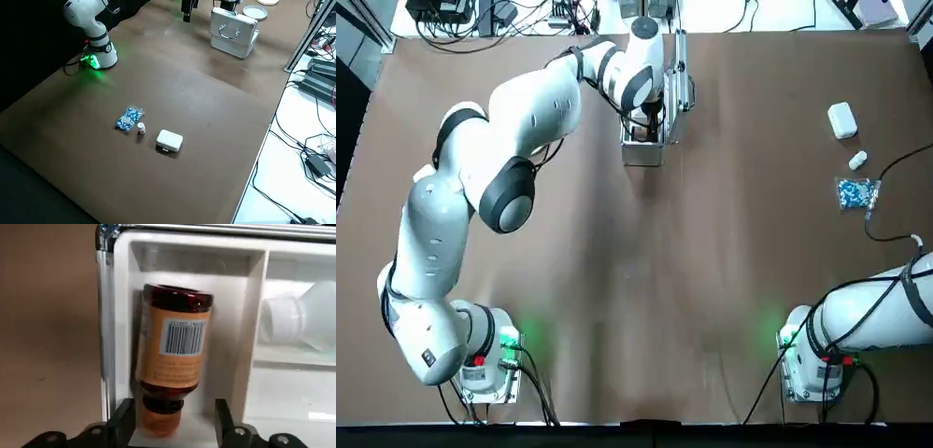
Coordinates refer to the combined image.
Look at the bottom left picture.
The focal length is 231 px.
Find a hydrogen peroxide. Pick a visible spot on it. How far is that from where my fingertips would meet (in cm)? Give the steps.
Where the fingertips would meet: at (175, 409), depth ≈ 15.6 cm
Hydrogen peroxide: at (326, 315), depth ≈ 13.5 cm
Ahead = object depth - fingertip depth = 13.5 - 15.6 = -2.1 cm
Right of the fingertips ≈ 9.0 cm
Down from the fingertips ≈ -6.2 cm
Total distance = √(ahead² + right² + down²) = √((-2.1)² + 9.0² + (-6.2)²) = 11.1 cm
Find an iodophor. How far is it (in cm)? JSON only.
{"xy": [173, 349], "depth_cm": 13.3}
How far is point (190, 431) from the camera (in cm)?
17.1
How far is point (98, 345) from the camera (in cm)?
26.0
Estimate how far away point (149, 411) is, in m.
0.152
